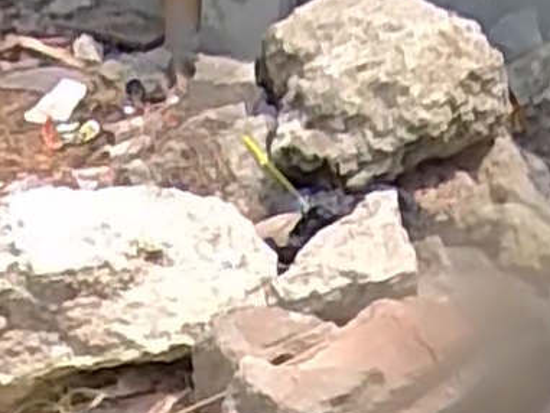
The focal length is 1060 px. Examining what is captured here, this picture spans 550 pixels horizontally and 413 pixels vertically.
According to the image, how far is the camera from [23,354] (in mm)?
1108

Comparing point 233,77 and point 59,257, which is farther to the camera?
point 233,77

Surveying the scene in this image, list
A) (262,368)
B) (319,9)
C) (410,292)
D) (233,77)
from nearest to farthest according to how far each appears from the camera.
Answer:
1. (262,368)
2. (410,292)
3. (319,9)
4. (233,77)

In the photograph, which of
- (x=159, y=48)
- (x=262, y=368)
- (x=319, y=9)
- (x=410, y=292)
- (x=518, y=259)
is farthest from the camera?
(x=159, y=48)

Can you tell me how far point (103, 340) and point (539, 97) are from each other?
0.826 metres

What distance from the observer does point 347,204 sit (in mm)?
1326

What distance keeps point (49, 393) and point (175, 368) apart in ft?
0.480

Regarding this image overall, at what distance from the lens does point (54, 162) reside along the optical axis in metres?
1.667

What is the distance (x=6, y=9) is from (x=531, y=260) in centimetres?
135.9

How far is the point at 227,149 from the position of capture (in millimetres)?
1472

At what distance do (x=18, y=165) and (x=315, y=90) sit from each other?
52.6 centimetres

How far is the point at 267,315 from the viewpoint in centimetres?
112.3

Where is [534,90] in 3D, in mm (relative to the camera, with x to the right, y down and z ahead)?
(390, -174, 1622)

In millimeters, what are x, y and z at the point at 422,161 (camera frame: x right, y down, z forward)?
(196, -60, 1424)

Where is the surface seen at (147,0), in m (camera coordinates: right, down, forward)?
(-0.256, -0.413, 2.150)

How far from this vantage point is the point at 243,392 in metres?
1.020

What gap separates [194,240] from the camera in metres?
1.255

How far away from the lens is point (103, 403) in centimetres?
115.7

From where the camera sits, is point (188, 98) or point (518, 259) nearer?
point (518, 259)

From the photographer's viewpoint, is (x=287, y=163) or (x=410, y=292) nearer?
(x=410, y=292)

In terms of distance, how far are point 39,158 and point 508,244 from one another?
29.99 inches

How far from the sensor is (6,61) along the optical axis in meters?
1.979

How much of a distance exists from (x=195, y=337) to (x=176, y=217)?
0.644ft
